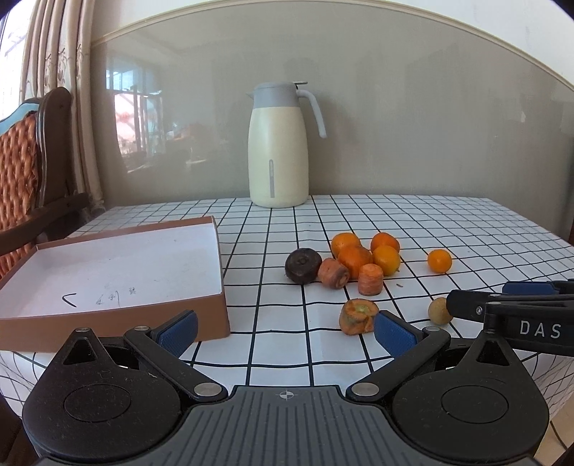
### Pick the nearer of the spot at pixel (243, 123) and the spot at pixel (310, 246). Tell me briefly.
The spot at pixel (310, 246), it seems.

### Pick the nearer of the spot at pixel (385, 315) and the spot at pixel (183, 150). Tell me briefly.
The spot at pixel (385, 315), it seems.

### Pick the nearer of the spot at pixel (194, 86) and the spot at pixel (192, 267). Tell me briefly.
The spot at pixel (192, 267), it seems.

### What's the camera depth reading for the spot at pixel (395, 272) (m)? Answer in a sentence.
It's 0.309 m away.

### Checking: how far is the spot at pixel (192, 267) from the spot at pixel (385, 315) (m)? Tell me briefly.
Just about 0.262 m.

